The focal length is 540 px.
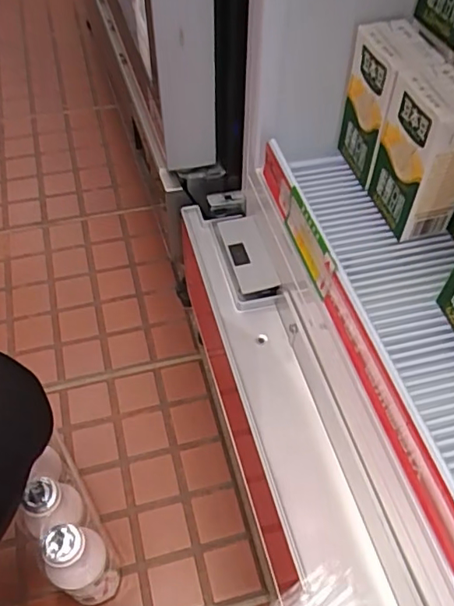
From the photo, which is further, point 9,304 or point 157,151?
point 9,304

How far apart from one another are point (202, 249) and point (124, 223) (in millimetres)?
338

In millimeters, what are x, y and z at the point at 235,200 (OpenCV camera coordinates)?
(9, -106, 576)

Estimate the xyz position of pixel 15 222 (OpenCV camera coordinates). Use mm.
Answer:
(-325, -121, 864)

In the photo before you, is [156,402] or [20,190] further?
[20,190]

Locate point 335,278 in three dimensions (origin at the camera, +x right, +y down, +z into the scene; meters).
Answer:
(0.076, -0.016, 0.379)

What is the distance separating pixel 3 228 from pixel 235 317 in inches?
20.01

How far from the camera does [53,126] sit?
1.018 metres

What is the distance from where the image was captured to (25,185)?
2.986ft

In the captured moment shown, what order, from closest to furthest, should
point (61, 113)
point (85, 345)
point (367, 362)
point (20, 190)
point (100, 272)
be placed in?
1. point (367, 362)
2. point (85, 345)
3. point (100, 272)
4. point (20, 190)
5. point (61, 113)

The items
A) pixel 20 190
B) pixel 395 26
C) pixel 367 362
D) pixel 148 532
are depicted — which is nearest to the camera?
pixel 367 362

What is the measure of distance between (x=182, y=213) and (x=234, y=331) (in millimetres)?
153

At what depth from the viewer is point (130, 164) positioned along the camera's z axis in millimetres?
915

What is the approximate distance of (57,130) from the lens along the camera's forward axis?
1003 millimetres

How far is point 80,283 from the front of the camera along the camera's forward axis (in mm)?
791

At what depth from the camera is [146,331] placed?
2.397 ft

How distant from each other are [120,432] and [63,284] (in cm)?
25.7

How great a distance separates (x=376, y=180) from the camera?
45.6 cm

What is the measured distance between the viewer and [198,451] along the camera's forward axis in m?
0.622

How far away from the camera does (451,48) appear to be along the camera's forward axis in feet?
1.329

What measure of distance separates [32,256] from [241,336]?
44.3cm

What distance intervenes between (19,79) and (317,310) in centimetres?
87.1

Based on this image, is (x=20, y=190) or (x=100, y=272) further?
(x=20, y=190)
